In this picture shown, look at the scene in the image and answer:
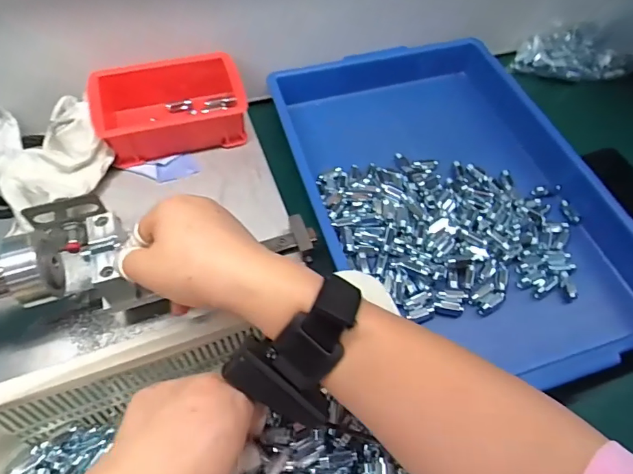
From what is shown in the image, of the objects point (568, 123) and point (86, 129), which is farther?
point (568, 123)

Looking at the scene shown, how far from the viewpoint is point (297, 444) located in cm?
34.2

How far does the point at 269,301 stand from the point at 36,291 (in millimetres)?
184

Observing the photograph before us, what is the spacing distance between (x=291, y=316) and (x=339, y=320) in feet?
0.09

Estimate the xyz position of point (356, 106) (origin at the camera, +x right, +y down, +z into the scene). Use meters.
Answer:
(0.054, -0.173, 0.604)

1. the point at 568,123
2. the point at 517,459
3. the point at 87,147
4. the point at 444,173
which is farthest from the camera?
the point at 568,123

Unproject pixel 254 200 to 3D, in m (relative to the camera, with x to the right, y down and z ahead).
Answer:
(-0.063, -0.037, 0.468)

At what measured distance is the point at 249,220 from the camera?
45.4 cm

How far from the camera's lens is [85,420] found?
1.131 feet

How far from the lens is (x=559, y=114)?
45.32 inches

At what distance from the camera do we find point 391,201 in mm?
471

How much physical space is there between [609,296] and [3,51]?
0.65m

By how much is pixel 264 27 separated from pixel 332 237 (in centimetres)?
27.7

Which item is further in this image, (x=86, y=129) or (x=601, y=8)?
(x=601, y=8)

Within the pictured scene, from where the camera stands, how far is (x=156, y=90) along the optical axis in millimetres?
513

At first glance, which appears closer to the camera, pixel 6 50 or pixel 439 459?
pixel 439 459

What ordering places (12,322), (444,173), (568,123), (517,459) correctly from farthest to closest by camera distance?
(568,123) → (444,173) → (12,322) → (517,459)

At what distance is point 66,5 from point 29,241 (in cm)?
28.0

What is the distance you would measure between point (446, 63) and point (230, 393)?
0.51 metres

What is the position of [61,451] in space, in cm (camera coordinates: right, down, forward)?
(-18.2, 15.3, 33.4)

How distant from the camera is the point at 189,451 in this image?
0.819 ft

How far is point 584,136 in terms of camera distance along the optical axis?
41.08 inches

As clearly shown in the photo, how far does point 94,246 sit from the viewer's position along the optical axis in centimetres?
34.8
